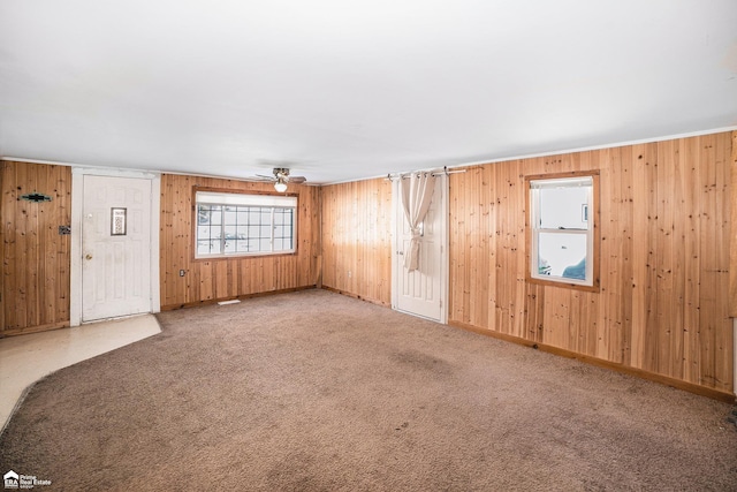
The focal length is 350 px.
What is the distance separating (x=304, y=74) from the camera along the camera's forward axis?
2.03 metres

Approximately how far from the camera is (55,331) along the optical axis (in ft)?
16.1

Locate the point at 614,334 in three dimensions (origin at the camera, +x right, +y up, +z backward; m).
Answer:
(2.62, -0.94, -3.71)

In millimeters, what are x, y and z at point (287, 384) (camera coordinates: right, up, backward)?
(-770, -1311, -3309)

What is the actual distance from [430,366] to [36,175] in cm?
579

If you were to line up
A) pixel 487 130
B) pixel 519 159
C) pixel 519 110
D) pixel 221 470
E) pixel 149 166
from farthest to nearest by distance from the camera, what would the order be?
pixel 149 166
pixel 519 159
pixel 487 130
pixel 519 110
pixel 221 470

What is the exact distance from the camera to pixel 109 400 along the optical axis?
9.78 feet

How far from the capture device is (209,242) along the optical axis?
660 centimetres

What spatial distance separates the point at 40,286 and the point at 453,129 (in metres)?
5.84

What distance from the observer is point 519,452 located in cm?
237

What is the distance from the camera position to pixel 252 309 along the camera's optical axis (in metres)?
6.09

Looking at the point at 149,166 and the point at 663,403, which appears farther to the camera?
the point at 149,166

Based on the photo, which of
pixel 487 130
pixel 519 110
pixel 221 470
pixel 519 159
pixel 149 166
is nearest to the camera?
pixel 221 470

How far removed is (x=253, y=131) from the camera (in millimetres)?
3312

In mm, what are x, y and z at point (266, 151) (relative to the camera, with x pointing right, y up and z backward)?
(-1223, 1133, -4184)

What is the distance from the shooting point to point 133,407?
2879 mm

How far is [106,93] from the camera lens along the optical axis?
2348mm

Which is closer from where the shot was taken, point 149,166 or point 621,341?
point 621,341

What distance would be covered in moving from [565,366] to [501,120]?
2.73m

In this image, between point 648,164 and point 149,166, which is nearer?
point 648,164

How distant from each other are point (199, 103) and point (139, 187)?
3974 millimetres

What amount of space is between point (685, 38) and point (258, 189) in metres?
6.49

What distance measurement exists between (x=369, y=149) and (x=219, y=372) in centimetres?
292
